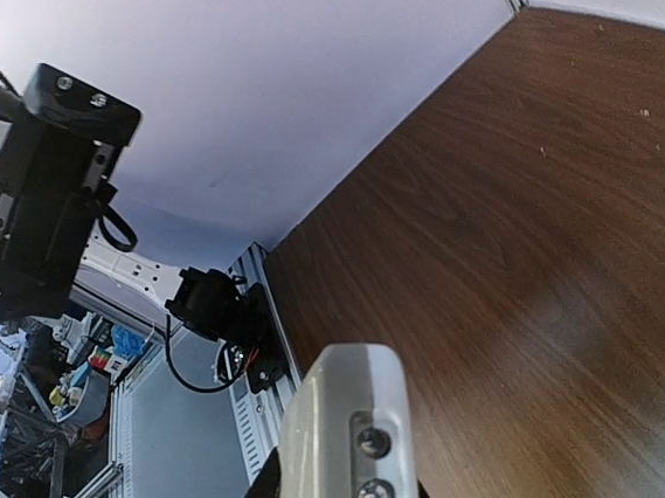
measured distance the remote at <347, 442> to the spot at pixel <47, 378> (mm): 3923
viewer distance to the spot at pixel <530, 484> (mm): 255
range the spot at pixel <393, 42> to the spot at pixel <530, 484> (mm): 663
distance from camera to the spot at pixel <393, 42> (mm): 622
farther of the spot at pixel <375, 109> and the remote at <347, 442>: spot at pixel <375, 109>
the spot at pixel <42, 445> camera distance (mm): 2557
camera depth of the spot at pixel <152, 463> (mm): 601
measured distance the spot at pixel <375, 109> to the spot at pixel <152, 463> (mm): 763
